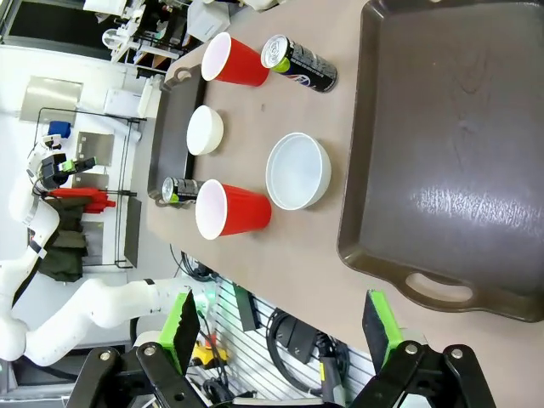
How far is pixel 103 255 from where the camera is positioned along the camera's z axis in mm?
4129

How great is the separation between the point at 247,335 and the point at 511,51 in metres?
0.86

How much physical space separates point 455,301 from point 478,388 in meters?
0.27

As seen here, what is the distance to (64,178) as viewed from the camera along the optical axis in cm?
69.0

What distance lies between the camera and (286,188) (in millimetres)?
488

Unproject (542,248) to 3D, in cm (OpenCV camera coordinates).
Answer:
(27.3, 3.9, 23.0)

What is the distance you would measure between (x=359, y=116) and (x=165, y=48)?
322.6 centimetres

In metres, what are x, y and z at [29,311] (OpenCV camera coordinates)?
(-3.748, 1.529, 3.421)

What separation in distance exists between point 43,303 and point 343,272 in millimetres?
4978

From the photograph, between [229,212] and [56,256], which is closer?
[229,212]

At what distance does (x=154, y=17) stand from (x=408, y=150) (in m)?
3.23

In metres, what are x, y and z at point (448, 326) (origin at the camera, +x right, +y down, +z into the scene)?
(0.202, 0.137, 0.307)

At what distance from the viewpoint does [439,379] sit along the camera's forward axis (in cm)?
8.3

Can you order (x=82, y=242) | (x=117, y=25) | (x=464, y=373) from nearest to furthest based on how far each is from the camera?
(x=464, y=373) < (x=117, y=25) < (x=82, y=242)

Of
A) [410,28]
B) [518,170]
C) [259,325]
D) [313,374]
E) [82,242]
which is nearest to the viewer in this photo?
[518,170]

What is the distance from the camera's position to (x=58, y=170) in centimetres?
66.6

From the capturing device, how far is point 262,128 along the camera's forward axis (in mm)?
569

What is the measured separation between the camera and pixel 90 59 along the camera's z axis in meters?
3.26

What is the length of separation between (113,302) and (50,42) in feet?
12.92

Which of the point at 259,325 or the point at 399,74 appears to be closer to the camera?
the point at 399,74

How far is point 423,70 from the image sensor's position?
33.3 cm

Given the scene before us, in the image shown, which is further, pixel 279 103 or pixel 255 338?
pixel 255 338

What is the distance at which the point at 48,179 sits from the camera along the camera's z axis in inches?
26.09
